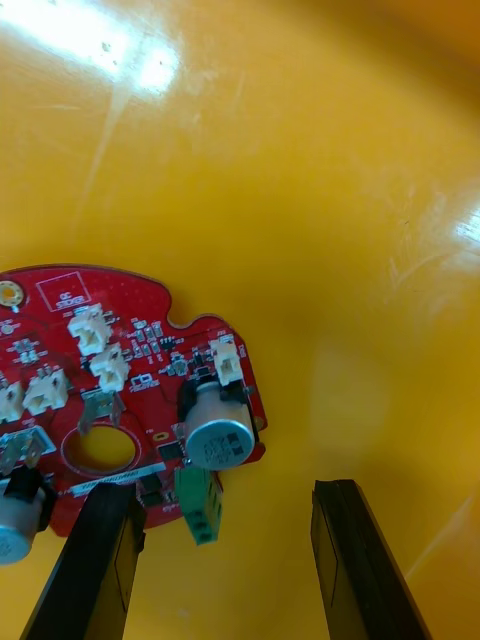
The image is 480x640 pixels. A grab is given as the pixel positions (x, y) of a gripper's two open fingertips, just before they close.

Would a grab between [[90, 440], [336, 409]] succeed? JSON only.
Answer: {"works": true}

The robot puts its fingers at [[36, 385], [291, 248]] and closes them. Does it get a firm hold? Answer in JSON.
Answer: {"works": false, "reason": "misses"}

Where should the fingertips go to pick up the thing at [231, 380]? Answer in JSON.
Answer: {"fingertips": [[128, 407], [293, 394]]}

